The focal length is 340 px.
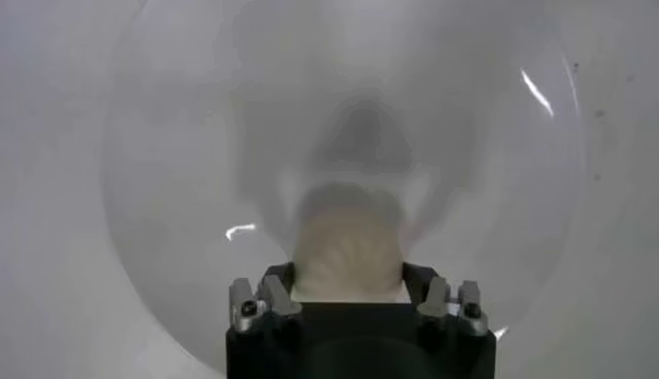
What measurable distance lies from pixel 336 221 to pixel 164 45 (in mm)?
155

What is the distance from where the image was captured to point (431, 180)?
0.810 ft

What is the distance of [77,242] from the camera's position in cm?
23.5

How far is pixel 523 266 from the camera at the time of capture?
26.0 centimetres

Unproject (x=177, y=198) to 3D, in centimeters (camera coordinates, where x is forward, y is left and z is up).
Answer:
(22.4, 10.2, -0.3)

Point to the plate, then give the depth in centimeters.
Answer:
(184, 154), 22.3 centimeters

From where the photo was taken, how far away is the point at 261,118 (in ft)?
0.760

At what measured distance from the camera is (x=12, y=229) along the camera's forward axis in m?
0.229

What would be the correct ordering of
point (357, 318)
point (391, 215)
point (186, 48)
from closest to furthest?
point (357, 318)
point (186, 48)
point (391, 215)

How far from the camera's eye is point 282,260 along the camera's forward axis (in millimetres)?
244

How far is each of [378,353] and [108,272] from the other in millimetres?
209

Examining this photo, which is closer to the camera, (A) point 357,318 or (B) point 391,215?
(A) point 357,318

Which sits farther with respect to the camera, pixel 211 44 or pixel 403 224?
pixel 403 224

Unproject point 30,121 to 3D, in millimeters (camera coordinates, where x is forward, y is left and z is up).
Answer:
(223, 200, 48)

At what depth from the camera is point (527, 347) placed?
0.268 metres

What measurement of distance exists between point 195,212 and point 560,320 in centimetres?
29.1

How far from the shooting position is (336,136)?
0.238 meters

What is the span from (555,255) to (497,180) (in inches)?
3.04
